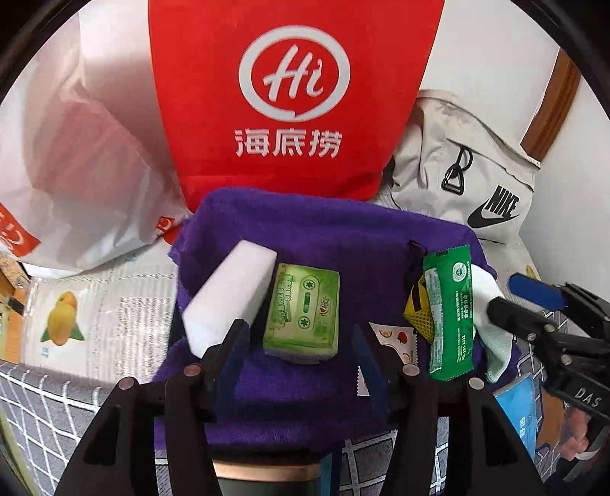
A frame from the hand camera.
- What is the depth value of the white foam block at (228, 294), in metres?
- Maybe 0.137 metres.
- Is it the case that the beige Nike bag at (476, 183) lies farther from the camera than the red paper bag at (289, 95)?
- yes
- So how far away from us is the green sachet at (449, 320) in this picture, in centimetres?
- 17.4 centimetres or so.
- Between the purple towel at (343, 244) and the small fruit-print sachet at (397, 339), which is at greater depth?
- The purple towel, by depth.
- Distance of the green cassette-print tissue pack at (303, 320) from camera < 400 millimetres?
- yes
